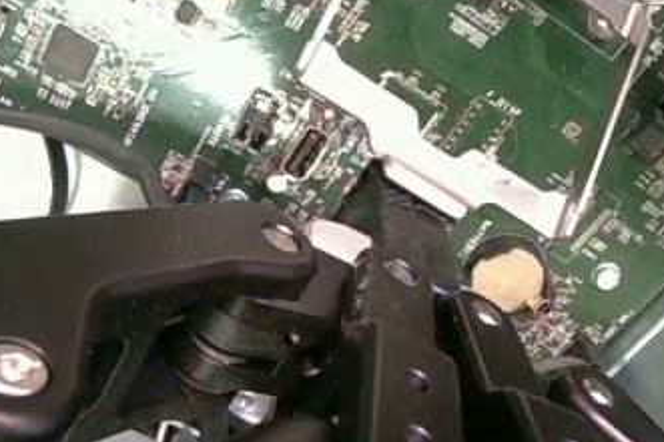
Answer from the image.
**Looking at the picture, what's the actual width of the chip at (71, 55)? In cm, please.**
Approximately 1.1 cm.

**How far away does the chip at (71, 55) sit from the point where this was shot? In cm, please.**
Approximately 18.7 cm.

